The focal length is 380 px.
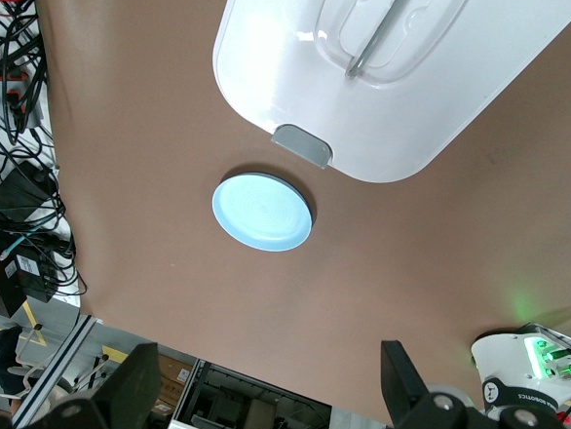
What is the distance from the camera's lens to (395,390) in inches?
5.01

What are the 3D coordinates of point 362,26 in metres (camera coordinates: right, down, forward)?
(0.064, -0.154, 0.305)

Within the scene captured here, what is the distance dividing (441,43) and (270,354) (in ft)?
2.67

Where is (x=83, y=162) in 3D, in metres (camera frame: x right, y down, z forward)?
(-0.369, -0.095, 0.692)

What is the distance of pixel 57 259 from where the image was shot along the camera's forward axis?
0.89 m

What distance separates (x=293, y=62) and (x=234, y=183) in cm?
27.2

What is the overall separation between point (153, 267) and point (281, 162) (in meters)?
0.51

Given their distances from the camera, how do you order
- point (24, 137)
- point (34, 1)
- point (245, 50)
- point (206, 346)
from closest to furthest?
point (245, 50)
point (34, 1)
point (24, 137)
point (206, 346)

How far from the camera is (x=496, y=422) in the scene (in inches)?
4.01

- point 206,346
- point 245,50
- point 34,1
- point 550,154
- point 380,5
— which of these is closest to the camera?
point 380,5

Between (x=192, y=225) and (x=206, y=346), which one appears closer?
(x=192, y=225)

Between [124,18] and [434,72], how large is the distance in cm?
35.1

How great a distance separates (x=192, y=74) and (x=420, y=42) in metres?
0.24

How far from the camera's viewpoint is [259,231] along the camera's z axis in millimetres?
692

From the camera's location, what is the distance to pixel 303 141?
404 millimetres

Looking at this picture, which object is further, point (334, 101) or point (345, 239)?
point (345, 239)

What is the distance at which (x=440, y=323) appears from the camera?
80.0 cm

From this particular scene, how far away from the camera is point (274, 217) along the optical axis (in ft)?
2.11

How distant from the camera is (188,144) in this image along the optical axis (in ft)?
1.84

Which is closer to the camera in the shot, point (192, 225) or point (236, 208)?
point (236, 208)

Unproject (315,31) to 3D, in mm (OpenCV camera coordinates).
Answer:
(25, -155, 316)

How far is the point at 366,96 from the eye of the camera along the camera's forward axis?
1.134ft

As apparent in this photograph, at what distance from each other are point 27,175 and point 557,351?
1056 millimetres
